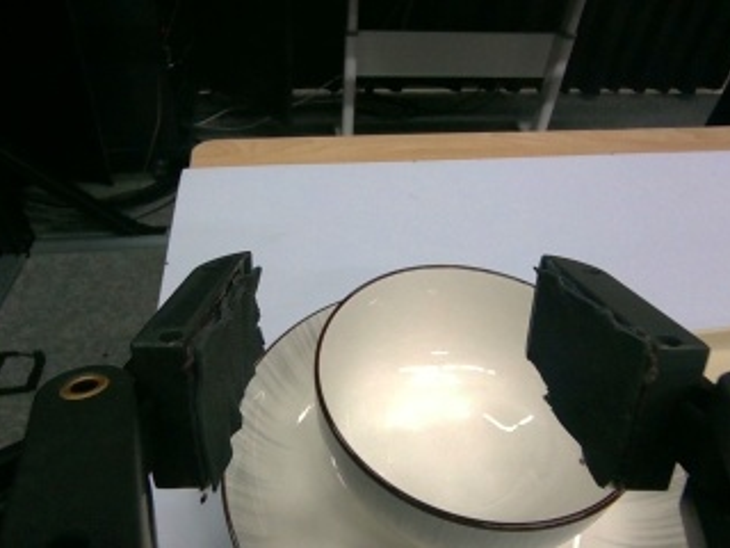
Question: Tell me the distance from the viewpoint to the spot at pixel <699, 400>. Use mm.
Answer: Its depth is about 72 mm.

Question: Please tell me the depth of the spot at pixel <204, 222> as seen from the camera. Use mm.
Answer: The depth is 357 mm.

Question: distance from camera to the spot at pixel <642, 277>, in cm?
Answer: 34.2 cm from the camera.

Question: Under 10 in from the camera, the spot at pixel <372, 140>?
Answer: nope

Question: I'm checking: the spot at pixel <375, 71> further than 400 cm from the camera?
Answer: nope

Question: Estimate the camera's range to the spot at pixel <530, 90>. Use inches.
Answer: 88.6 in, roughly.

